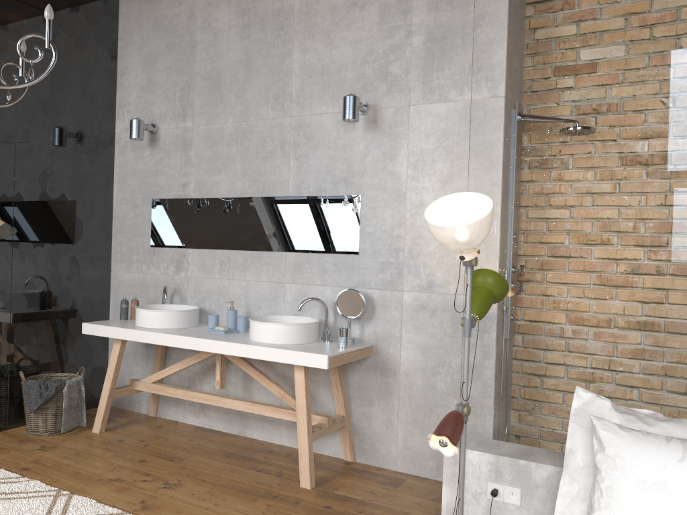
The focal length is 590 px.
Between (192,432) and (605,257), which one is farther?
(192,432)

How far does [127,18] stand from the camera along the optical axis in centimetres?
482

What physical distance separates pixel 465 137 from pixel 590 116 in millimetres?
982

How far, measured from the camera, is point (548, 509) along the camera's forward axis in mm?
2403

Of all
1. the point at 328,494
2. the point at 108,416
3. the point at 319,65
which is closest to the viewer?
the point at 328,494

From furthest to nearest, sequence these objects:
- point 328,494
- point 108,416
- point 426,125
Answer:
point 108,416 → point 426,125 → point 328,494

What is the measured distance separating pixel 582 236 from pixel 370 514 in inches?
67.7

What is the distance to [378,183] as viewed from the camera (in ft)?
12.2

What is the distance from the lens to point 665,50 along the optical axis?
7.87ft

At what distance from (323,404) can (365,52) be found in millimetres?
2280

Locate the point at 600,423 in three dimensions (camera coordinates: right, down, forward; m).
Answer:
(0.90, 0.58, 2.08)

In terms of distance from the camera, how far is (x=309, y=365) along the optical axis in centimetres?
328

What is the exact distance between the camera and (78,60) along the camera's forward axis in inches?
179

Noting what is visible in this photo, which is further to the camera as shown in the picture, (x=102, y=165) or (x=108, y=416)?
(x=102, y=165)

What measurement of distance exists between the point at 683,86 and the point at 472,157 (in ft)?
2.89

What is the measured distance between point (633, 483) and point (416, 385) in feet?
5.72

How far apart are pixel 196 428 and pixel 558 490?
2880mm

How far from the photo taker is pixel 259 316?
12.7ft

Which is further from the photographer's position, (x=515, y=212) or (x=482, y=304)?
(x=515, y=212)

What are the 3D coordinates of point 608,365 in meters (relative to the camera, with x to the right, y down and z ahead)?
(1.11, 0.45, 2.49)

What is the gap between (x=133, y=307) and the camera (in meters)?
4.44

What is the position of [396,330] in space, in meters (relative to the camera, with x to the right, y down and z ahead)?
(0.33, 0.45, 3.64)

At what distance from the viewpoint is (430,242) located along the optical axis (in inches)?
139
